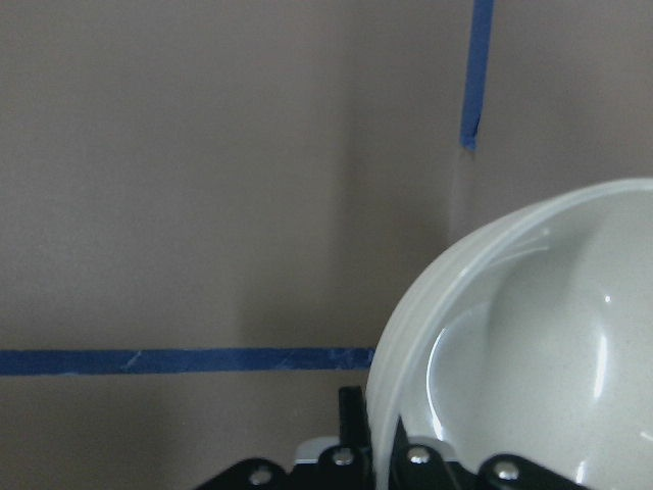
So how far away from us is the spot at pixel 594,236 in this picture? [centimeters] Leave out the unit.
18.0
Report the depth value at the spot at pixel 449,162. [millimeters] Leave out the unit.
207
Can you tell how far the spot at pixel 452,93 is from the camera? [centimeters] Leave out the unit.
20.4
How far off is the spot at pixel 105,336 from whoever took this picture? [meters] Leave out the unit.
0.180
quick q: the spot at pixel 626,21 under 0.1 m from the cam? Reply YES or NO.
NO
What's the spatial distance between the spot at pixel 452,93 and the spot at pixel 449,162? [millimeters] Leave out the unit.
30
